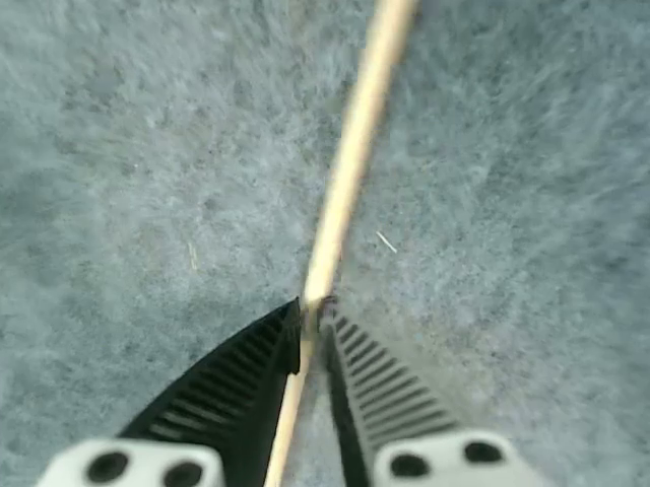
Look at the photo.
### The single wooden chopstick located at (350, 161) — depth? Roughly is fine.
4in

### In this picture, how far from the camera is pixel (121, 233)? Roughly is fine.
5in

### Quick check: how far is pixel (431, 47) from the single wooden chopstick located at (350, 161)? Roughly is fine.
1in

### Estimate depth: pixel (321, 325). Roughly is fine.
5in

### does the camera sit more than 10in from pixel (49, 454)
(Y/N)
N

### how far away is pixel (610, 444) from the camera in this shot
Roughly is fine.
5in

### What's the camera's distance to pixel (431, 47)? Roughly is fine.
4in

